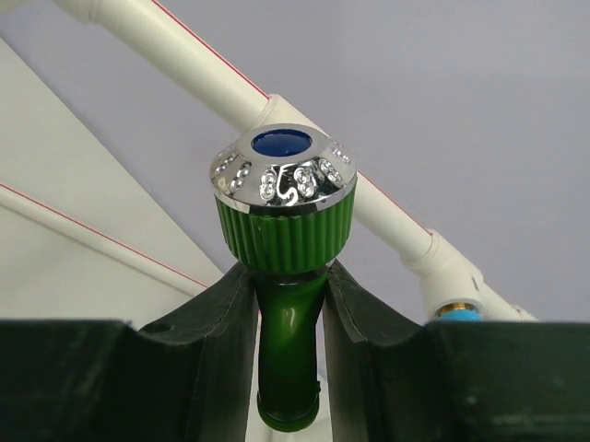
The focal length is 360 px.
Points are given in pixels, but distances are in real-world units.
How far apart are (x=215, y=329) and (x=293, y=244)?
32 millimetres

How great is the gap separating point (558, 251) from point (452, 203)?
0.475 feet

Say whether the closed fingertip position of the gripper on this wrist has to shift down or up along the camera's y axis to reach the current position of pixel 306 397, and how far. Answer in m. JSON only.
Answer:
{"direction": "down", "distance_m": 0.040}

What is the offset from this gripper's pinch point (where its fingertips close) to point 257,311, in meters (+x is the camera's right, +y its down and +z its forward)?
(-0.010, 0.012, -0.029)

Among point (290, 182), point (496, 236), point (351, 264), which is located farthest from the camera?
point (351, 264)

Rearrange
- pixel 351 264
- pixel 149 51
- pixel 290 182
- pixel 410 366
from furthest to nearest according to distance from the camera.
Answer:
pixel 351 264 > pixel 149 51 > pixel 290 182 > pixel 410 366

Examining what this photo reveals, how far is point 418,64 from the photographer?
17.01 inches

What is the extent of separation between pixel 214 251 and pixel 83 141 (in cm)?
28.6

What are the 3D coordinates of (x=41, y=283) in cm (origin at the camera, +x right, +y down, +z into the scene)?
(-30.8, 7.5, 43.0)

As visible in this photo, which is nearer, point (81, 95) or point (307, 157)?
point (307, 157)

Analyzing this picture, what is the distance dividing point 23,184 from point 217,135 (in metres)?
0.27

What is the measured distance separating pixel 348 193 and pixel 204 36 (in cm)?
49.8

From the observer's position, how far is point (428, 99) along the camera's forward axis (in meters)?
0.44

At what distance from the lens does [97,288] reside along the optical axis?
1.556ft

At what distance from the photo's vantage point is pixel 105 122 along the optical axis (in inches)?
24.23

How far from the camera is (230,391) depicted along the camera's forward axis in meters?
0.08

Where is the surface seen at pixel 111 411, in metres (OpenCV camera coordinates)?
(-0.019, 0.019, 0.036)

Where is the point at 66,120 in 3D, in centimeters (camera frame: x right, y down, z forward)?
(-38.5, -16.9, 60.0)

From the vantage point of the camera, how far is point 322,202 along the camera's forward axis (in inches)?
3.62

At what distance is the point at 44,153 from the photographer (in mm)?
534

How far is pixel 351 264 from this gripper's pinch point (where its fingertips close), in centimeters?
43.4

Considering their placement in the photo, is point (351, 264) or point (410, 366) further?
point (351, 264)

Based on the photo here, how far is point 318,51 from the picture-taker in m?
0.46

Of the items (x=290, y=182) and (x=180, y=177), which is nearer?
(x=290, y=182)

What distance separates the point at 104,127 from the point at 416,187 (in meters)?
0.52

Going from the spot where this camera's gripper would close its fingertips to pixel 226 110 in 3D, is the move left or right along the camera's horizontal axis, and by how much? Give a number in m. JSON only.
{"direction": "left", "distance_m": 0.030}

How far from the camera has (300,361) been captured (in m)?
0.12
